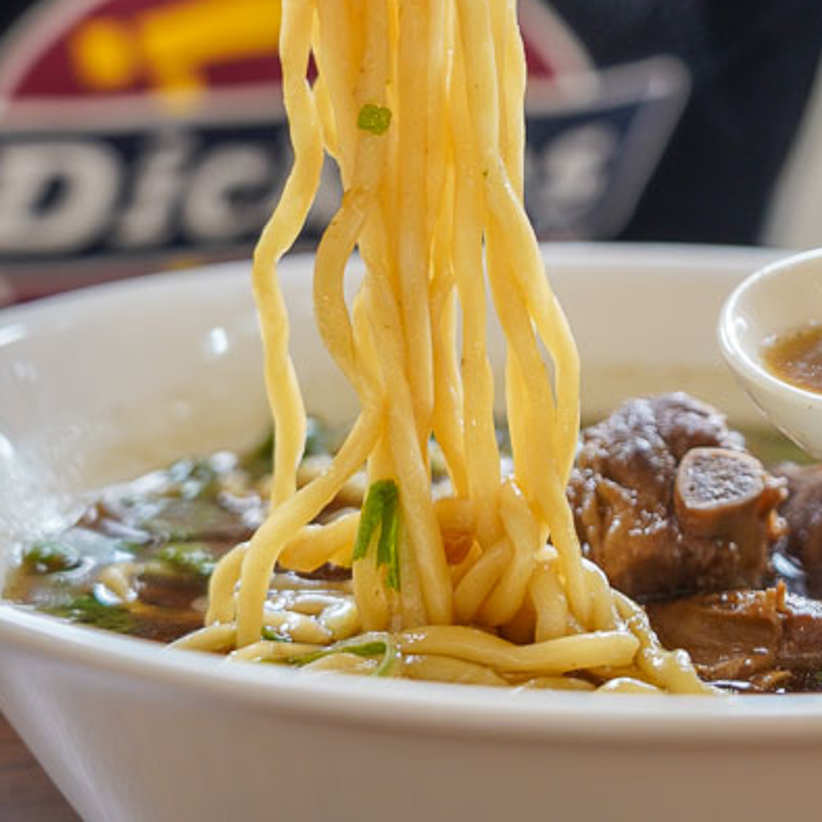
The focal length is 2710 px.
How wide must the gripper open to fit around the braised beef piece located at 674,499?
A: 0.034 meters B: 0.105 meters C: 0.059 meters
A
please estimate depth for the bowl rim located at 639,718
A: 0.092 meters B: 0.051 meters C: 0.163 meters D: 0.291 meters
D
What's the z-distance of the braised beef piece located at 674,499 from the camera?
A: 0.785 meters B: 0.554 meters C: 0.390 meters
C
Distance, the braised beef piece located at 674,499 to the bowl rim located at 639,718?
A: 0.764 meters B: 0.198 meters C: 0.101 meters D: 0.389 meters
C
